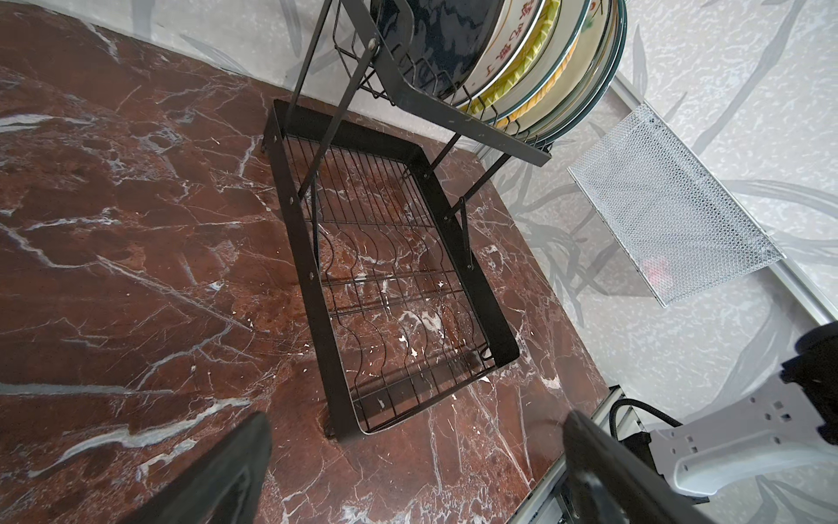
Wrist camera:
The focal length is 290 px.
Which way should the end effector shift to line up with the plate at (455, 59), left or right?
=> right
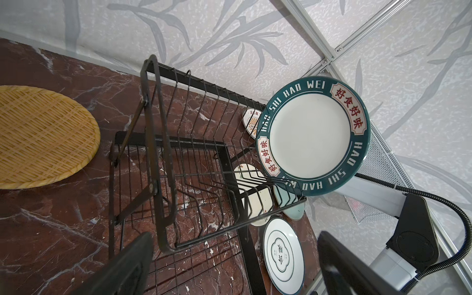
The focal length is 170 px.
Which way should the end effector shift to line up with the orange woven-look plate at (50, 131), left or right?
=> left
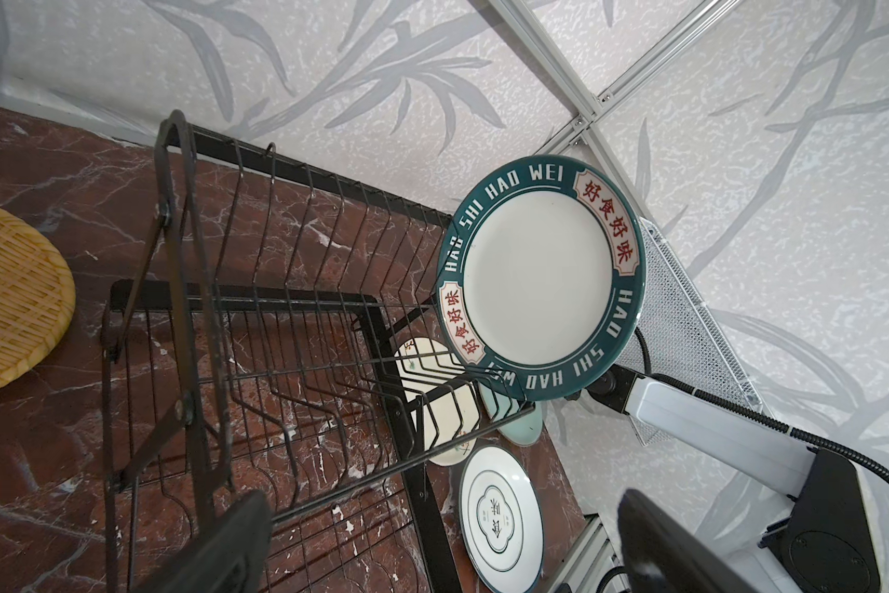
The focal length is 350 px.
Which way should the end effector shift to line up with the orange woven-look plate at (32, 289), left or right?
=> left
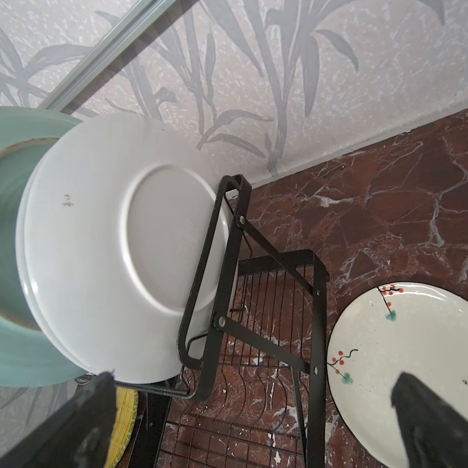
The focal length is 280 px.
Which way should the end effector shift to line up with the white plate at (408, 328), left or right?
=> right
